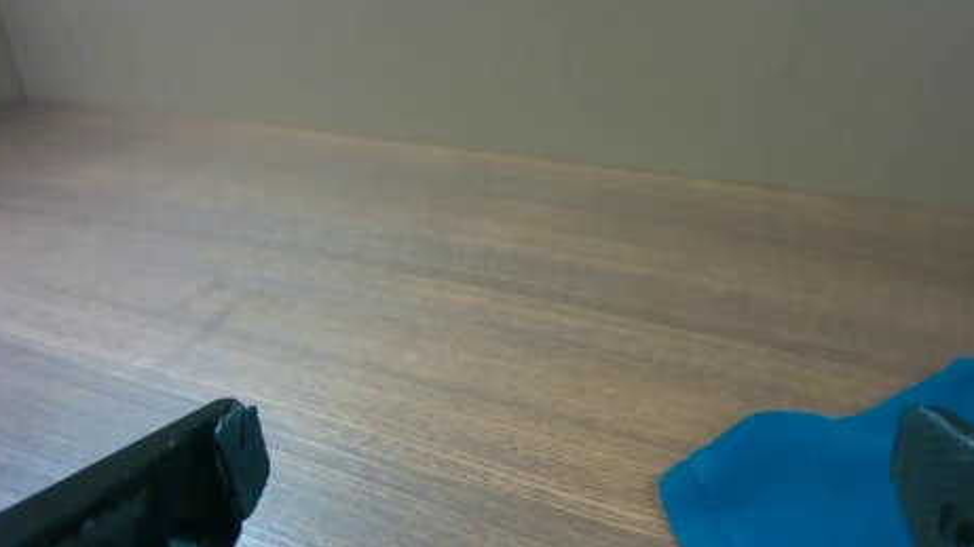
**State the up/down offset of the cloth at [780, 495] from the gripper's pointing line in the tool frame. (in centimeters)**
17.2 cm down.

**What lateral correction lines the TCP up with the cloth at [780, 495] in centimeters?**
8.6 cm to the right, approximately.

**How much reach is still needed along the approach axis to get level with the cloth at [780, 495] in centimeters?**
About 14.0 cm along the axis.

